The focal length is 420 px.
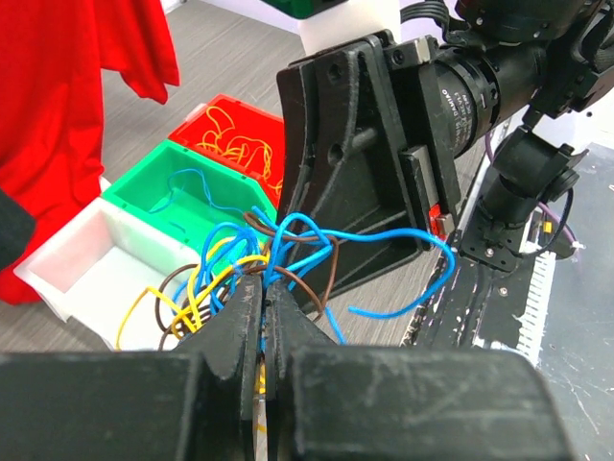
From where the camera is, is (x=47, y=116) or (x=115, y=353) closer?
(x=115, y=353)

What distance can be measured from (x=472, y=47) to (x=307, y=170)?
0.107 metres

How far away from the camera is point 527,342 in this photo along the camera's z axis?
0.501m

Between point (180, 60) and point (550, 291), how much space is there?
71.2 centimetres

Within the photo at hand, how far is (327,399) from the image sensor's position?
0.032 m

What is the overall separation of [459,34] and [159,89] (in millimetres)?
454

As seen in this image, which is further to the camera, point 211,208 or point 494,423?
point 211,208

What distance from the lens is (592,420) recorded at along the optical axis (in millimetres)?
455

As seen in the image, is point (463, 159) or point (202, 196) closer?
point (202, 196)

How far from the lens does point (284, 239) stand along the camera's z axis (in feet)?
0.525

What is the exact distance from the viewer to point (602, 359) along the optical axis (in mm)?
498

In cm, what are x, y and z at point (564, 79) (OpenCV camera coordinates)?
(14.7, -8.7, 25.2)

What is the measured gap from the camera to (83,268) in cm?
47.0

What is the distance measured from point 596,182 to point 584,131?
0.853ft

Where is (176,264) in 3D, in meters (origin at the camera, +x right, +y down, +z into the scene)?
(-0.147, 0.038, 0.452)

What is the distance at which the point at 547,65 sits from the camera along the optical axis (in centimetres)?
24.1

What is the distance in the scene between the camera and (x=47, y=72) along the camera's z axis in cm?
46.9
